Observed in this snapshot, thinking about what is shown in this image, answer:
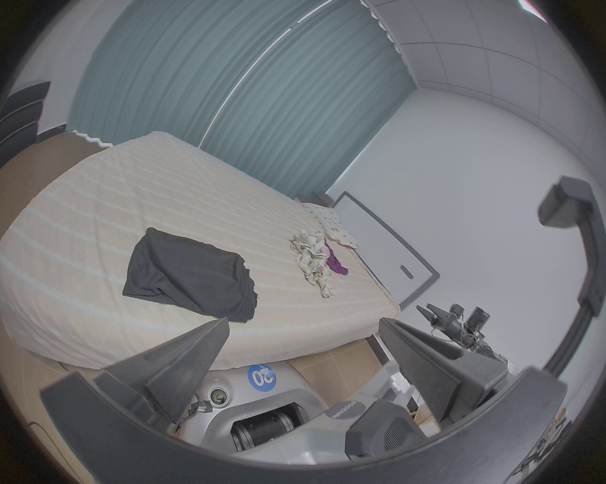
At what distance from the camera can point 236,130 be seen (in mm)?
1378

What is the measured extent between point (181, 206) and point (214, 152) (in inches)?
50.42

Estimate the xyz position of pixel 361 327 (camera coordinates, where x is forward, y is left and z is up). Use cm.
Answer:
(73.2, -29.5, -42.4)

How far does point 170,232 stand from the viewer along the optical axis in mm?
397

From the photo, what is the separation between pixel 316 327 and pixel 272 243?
420mm

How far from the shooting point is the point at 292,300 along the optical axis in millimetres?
542

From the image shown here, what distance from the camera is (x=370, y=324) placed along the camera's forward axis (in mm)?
809

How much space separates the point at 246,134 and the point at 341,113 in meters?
1.123

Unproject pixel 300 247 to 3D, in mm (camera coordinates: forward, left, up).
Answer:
(842, 6, -29)

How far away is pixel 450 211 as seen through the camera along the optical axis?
1.118m

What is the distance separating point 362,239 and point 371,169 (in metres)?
0.926

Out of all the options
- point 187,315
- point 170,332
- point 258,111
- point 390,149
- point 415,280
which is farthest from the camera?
point 390,149

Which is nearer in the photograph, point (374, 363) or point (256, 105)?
point (374, 363)

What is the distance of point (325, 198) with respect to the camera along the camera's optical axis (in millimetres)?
2182

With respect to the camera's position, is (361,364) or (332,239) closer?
(361,364)

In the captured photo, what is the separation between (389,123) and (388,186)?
106.6cm

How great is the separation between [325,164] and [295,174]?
1.401 ft

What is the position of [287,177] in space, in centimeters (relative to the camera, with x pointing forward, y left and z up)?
(196.1, 18.3, 80.0)

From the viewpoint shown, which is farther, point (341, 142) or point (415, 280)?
point (341, 142)

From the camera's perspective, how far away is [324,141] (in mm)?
1793

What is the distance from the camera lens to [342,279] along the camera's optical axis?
0.968m

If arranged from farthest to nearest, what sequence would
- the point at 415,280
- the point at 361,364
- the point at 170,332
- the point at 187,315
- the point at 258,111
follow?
the point at 258,111 > the point at 415,280 > the point at 361,364 > the point at 187,315 > the point at 170,332

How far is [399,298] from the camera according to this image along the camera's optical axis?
1247 mm
